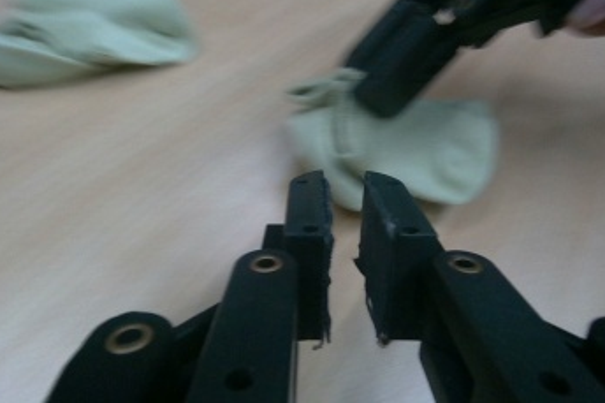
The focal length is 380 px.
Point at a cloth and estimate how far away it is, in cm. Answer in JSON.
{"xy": [430, 146], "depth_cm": 17.7}
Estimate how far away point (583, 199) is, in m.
0.191
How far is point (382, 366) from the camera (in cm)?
12.8
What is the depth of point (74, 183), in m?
0.160
